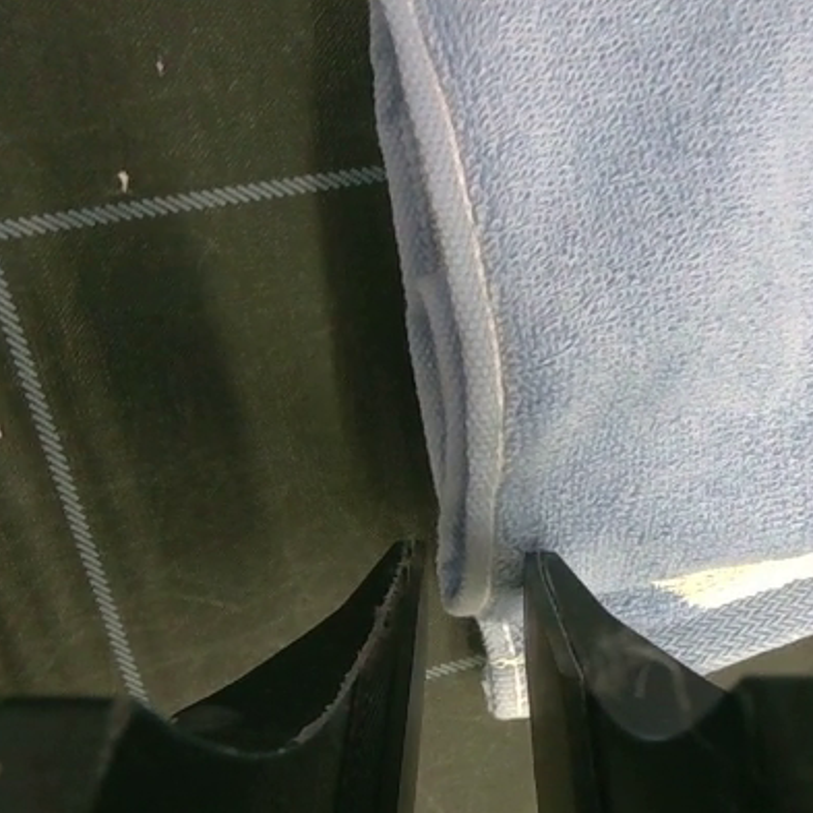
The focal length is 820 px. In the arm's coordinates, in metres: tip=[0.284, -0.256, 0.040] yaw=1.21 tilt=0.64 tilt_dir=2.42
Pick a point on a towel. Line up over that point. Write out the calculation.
Towel: at (776, 253)
Where the gripper would land: (473, 569)
Offset right in the image ≈ 0.058 m
Offset up in the image ≈ 0.055 m
Image right, in the arm's axes = (cos(yaw), sin(yaw)) = (cos(1.21), sin(1.21)) = (0.353, 0.936)
Image up, in the arm's axes = (-sin(yaw), cos(yaw)) = (-0.936, 0.353)
Move = offset right × image right + offset up × image up = 0.058 × (0.353, 0.936) + 0.055 × (-0.936, 0.353) = (-0.031, 0.074) m
Goal = tip + move = (0.284, -0.256) + (-0.031, 0.074) = (0.253, -0.182) m
Distance to move = √((-0.031)² + 0.074²) = 0.080 m
Lined up before the move (within 0.02 m)? 0.080 ≥ 0.02, so no
